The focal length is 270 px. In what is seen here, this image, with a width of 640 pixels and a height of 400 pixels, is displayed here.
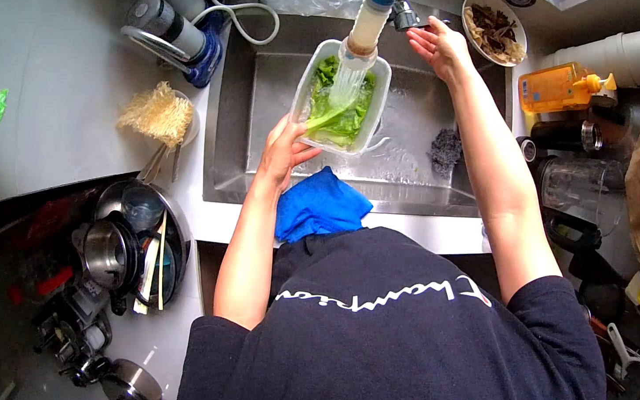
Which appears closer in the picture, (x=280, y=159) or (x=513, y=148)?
(x=513, y=148)

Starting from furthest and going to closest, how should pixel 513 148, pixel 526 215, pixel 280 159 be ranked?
pixel 280 159 > pixel 513 148 > pixel 526 215

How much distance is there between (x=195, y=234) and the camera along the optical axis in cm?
50.4

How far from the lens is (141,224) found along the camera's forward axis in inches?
17.24

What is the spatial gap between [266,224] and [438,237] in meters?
0.346

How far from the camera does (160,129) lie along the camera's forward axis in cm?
33.3

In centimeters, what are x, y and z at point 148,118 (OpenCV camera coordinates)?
(-25.2, -11.7, 32.6)

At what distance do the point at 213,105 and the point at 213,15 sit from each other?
180mm

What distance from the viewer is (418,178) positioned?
71.3 centimetres

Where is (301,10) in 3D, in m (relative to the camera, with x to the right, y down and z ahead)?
(-0.037, -0.344, 0.404)

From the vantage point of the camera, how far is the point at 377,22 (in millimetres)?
215

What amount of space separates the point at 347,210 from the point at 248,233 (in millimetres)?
199

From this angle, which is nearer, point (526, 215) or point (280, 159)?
point (526, 215)

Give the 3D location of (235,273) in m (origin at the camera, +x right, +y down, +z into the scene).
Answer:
(-0.111, 0.096, 0.333)

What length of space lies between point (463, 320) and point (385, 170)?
1.795ft

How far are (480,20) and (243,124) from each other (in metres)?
0.609

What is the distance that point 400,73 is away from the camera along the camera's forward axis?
65.5 cm

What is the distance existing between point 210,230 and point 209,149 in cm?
15.9

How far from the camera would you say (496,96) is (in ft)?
2.001

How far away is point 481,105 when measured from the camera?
28.2 centimetres

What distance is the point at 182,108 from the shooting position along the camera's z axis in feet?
1.197

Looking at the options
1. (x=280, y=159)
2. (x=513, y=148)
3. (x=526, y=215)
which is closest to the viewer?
(x=526, y=215)
